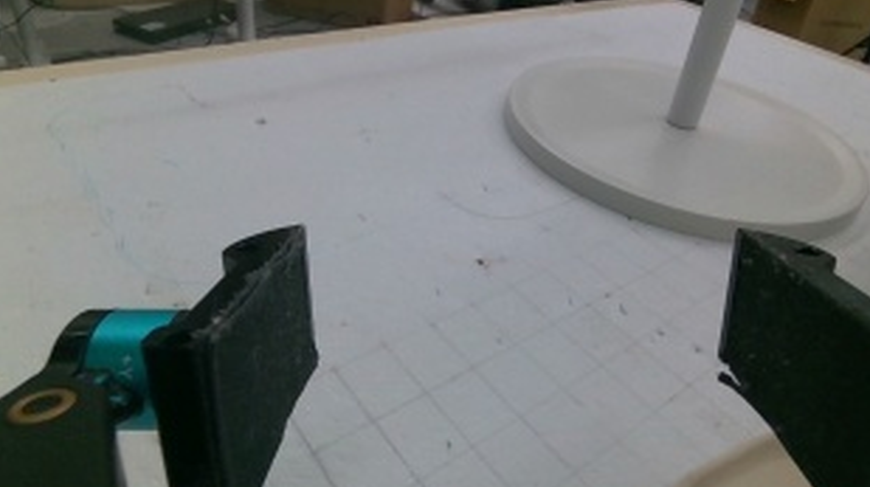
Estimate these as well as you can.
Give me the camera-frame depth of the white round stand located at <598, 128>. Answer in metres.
0.346
